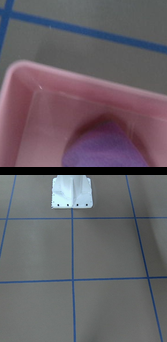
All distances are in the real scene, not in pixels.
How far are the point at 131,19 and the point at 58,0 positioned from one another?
9.7 cm

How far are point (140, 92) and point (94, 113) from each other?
0.345 feet

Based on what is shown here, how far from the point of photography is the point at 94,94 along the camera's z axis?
281 mm

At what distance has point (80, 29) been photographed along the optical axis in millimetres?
340

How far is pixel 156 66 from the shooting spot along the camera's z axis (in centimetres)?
33.8

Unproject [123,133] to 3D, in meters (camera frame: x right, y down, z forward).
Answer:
(0.045, 0.056, 0.303)

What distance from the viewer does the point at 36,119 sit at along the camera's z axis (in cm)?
31.8

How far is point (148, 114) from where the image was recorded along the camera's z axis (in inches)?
12.60

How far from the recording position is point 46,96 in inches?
12.68

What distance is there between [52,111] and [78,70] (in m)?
0.06

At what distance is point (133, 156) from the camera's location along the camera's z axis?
0.921 ft

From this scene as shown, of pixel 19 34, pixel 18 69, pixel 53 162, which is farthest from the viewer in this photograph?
pixel 19 34

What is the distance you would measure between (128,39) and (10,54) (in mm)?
150

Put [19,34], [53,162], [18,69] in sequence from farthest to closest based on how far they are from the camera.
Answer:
[19,34], [53,162], [18,69]

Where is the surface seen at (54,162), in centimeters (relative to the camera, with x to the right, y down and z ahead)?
(-3.5, 9.3, 31.3)

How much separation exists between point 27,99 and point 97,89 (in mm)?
92

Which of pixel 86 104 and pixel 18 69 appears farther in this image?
pixel 86 104

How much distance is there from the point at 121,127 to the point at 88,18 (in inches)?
5.64

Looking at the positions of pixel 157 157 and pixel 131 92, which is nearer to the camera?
pixel 131 92

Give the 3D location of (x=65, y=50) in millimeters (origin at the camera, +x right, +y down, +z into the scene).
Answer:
(-22, -41, 335)

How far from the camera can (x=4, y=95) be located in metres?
0.22

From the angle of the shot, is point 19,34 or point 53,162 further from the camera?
point 19,34

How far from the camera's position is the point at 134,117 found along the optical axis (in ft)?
1.07
